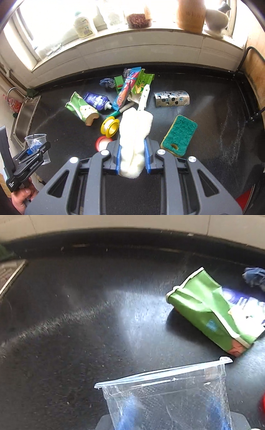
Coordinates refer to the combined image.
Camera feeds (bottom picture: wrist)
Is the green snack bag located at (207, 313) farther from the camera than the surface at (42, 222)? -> Nope.
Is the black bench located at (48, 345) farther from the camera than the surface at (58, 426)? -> Yep.
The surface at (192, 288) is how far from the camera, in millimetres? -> About 261 mm.
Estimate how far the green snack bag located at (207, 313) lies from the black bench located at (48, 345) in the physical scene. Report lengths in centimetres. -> The distance is about 24.0 cm.
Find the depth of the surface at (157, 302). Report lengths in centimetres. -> 30.8 cm from the camera.
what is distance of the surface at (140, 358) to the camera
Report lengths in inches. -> Roughly 10.1 in.
